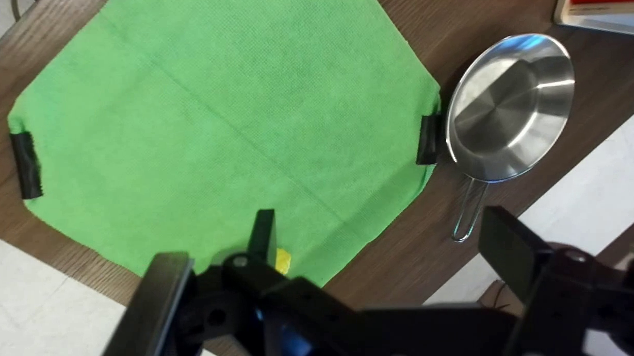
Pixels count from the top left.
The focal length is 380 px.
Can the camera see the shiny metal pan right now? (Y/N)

Y

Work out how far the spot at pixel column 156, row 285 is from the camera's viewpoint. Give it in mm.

Depth: 100mm.

